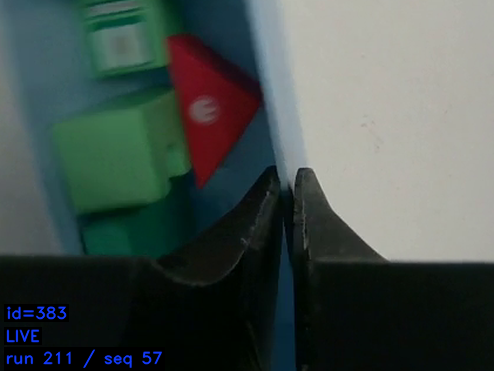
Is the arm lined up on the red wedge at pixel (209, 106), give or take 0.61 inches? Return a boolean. False
